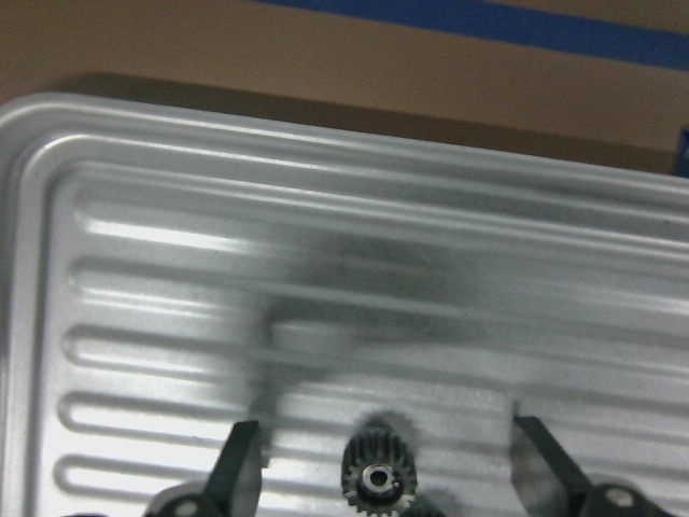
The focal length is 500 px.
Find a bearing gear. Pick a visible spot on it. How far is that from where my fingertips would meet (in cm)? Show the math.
Where the fingertips would meet: at (383, 438), depth ≈ 16.0 cm
Bearing gear: at (379, 471), depth ≈ 14.4 cm
Forward = object depth − fingertip depth = 14.4 − 16.0 = -1.6 cm
Right of the fingertips ≈ -0.2 cm
Down from the fingertips ≈ 0.4 cm
Straight-line distance = √(forward² + right² + down²) = √((-1.6)² + (-0.2)² + 0.4²) = 1.7 cm
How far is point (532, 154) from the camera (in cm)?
14.2
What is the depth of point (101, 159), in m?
0.14
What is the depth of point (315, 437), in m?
0.15
